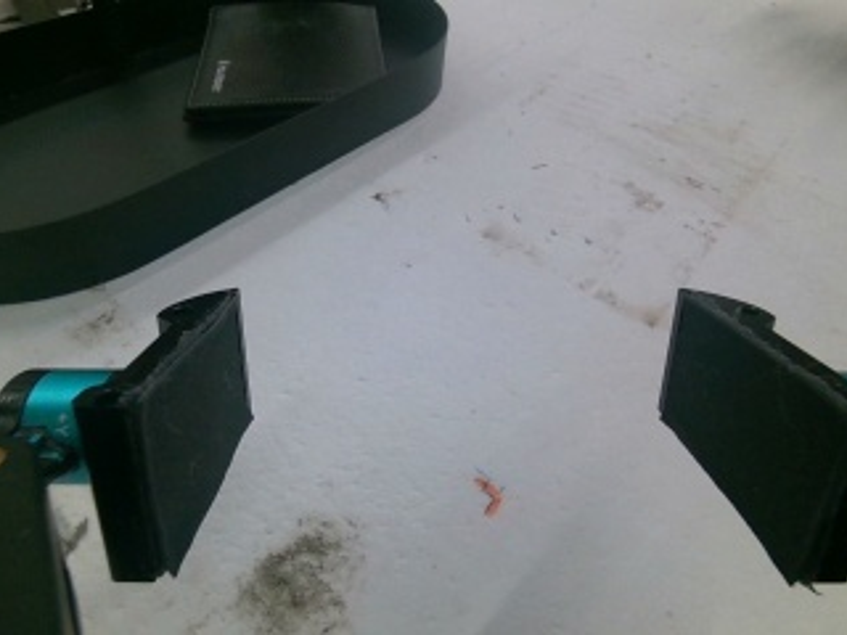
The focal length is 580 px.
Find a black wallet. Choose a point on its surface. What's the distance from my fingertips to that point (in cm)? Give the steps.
Where the fingertips would meet: pixel (454, 355), depth ≈ 11.4 cm
Black wallet: pixel (289, 51), depth ≈ 30.5 cm
Ahead = object depth - fingertip depth = 30.5 - 11.4 = 19.1 cm
Right of the fingertips ≈ -7.1 cm
Down from the fingertips ≈ -14.9 cm
Distance = √(ahead² + right² + down²) = √(19.1² + (-7.1)² + (-14.9)²) = 25.2 cm
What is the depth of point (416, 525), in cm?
15.1
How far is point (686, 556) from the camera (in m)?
0.149
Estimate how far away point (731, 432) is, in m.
0.088
